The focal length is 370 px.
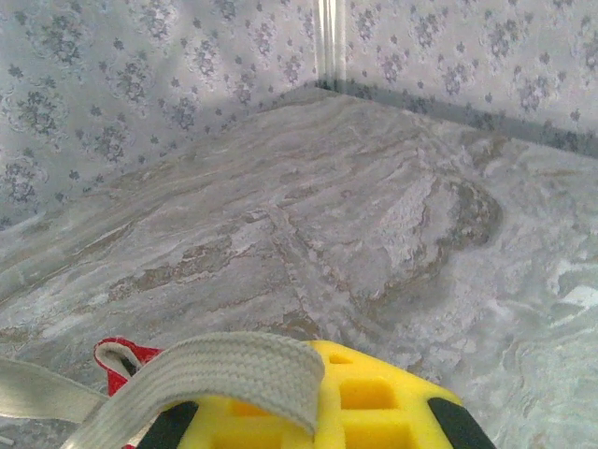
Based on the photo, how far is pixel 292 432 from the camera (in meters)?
0.056

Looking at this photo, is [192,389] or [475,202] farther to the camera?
[475,202]

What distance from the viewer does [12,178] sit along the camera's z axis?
424mm

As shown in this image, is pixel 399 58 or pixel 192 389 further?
pixel 399 58

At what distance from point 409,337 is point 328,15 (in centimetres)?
60.3

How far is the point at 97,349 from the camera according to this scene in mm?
196

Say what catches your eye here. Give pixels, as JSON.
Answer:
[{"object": "flat white lace", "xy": [215, 374]}]

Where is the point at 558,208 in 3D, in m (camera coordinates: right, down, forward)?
(0.257, -0.017, 0.366)

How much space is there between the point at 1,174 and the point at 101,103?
140mm

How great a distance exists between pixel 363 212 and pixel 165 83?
34.1 centimetres

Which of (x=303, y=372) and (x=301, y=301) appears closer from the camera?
(x=303, y=372)

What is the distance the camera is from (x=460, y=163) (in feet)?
1.457

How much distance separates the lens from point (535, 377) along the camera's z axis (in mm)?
239

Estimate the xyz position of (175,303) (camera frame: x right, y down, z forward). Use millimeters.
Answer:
(-110, 67, 313)

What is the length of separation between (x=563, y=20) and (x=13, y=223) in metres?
0.719

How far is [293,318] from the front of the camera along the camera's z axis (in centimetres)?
29.1

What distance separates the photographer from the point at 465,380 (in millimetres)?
242

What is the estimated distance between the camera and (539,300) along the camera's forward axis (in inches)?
11.21
